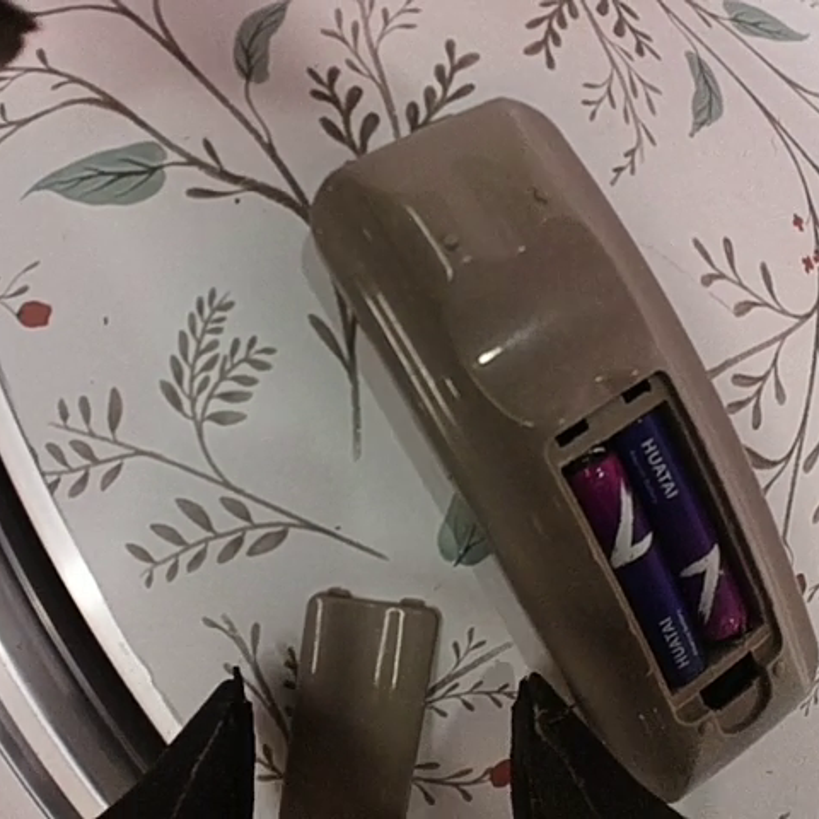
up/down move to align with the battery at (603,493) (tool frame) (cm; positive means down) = -4
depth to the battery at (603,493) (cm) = 8
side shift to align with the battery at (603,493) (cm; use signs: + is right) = 3
